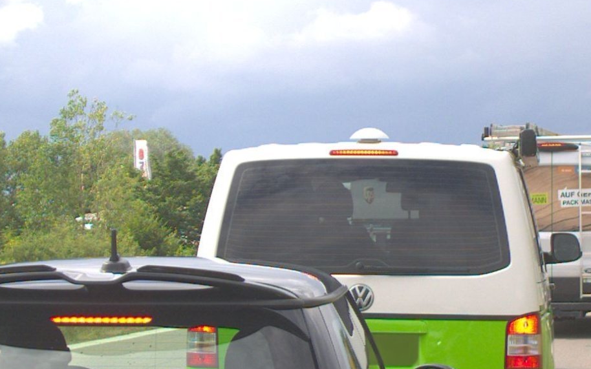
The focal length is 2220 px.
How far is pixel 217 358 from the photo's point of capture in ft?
17.5

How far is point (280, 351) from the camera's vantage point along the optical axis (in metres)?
5.31

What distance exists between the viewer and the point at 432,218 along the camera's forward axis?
10764 millimetres

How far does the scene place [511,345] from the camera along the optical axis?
1074 cm

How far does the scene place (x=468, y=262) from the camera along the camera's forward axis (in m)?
10.9

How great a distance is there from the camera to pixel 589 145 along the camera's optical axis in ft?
91.7

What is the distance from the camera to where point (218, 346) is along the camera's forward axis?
17.5ft

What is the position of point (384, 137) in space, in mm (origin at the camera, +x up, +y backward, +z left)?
(237, -11263, -451)

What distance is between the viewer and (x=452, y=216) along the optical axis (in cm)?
1099

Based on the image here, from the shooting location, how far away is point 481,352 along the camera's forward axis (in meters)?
10.7

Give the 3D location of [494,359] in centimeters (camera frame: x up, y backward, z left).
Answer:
(-85, -1076, -97)
